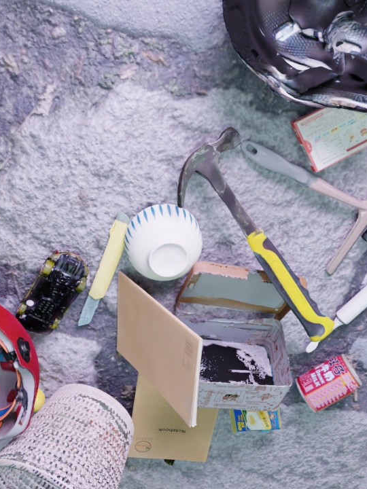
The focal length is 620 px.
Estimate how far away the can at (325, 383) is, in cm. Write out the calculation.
Edges: (302, 397), (354, 369)
True span: about 10.0 cm
Apparent span = sqrt((354 - 302)^2 + (397 - 369)^2) = 59 px
Distance from the camera = focal length * true span / apparent span = 620 * 10.0 / 59 = 105.1 cm
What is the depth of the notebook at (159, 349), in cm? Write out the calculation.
Edges: (120, 272), (194, 426)
True span: about 25.3 cm
Apparent span = sqrt((194 - 120)^2 + (426 - 272)^2) = 171 px
Distance from the camera = focal length * true span / apparent span = 620 * 25.3 / 171 = 91.7 cm
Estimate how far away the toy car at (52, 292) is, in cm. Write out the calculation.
Edges: (76, 254), (31, 332)
True span: about 13.7 cm
Apparent span = sqrt((76 - 31)^2 + (332 - 254)^2) = 90 px
Distance from the camera = focal length * true span / apparent span = 620 * 13.7 / 90 = 94.4 cm
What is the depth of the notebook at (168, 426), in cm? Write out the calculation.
Edges: (132, 413), (215, 425)
True span: about 14.4 cm
Apparent span = sqrt((215 - 132)^2 + (425 - 413)^2) = 84 px
Distance from the camera = focal length * true span / apparent span = 620 * 14.4 / 84 = 106.3 cm
